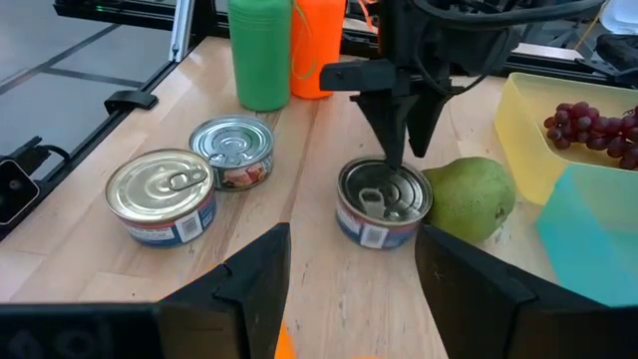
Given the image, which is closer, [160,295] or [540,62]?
[160,295]

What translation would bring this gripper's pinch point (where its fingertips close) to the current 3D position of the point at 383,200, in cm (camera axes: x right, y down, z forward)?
(4.3, -0.2, 17.0)

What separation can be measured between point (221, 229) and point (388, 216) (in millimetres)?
149

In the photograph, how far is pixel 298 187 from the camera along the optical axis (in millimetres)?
340

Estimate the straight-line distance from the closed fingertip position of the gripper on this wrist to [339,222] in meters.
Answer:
0.198

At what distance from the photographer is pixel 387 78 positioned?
0.244 meters

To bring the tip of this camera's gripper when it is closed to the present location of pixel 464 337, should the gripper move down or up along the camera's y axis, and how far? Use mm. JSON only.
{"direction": "down", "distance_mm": 18}

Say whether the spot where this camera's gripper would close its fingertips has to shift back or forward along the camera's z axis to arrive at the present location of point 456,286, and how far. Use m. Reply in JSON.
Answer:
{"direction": "back", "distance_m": 0.031}

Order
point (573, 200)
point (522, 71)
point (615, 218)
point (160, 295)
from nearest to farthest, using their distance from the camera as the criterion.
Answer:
point (160, 295) < point (573, 200) < point (615, 218) < point (522, 71)

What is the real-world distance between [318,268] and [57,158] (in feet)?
0.958

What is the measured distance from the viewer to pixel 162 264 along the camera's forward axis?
26.6 centimetres

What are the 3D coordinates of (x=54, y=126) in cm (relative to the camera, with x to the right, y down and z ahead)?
(-136.9, -28.3, 164.4)

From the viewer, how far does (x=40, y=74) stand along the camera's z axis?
77.25 inches

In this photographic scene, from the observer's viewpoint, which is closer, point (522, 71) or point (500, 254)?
point (500, 254)

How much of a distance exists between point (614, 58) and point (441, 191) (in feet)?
6.021

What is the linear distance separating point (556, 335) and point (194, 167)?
0.929 ft

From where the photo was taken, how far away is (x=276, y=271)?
0.082m

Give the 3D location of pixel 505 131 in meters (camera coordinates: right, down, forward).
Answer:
(0.236, -0.064, 0.410)

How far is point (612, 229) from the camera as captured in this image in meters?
0.333

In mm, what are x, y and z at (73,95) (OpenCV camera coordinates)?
(-1428, -495, 1847)

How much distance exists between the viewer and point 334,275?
27.2 centimetres

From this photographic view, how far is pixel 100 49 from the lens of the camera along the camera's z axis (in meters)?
2.252

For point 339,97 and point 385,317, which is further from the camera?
point 339,97

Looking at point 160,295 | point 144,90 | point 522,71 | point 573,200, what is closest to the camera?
point 160,295

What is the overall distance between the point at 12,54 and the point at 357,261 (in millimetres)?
2867

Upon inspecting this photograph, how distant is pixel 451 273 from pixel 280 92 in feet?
1.235

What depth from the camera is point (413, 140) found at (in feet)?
1.112
